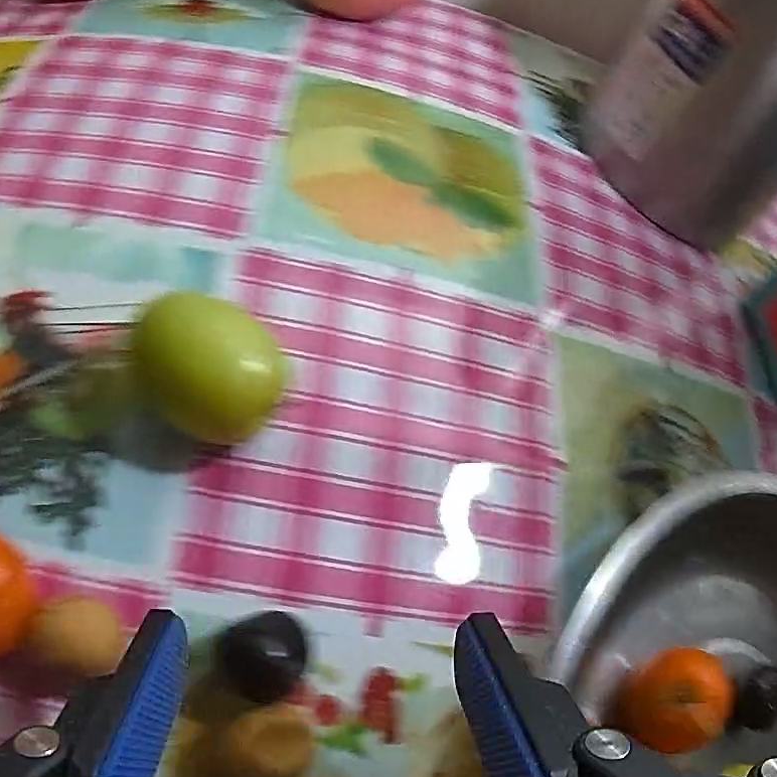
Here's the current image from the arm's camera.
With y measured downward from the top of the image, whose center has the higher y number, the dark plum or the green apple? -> the dark plum
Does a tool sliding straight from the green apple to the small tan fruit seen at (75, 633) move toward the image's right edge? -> no
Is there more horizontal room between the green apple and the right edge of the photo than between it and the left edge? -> yes
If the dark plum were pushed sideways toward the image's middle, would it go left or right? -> right
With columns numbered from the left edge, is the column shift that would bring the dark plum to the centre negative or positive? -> positive
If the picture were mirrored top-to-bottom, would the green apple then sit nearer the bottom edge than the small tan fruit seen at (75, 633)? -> yes
